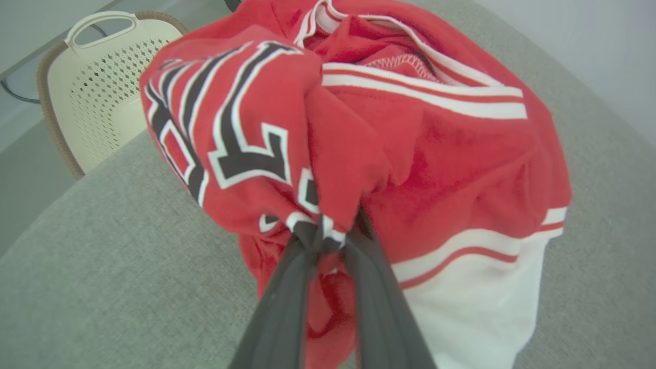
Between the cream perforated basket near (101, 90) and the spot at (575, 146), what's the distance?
about 68.0 cm
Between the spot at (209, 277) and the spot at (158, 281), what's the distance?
about 2.6 cm
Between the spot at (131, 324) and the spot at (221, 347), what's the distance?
about 4.6 cm
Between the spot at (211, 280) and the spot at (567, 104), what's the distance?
about 29.2 cm
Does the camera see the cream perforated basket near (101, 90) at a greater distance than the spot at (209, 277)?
yep
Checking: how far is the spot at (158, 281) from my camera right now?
about 12.2 cm
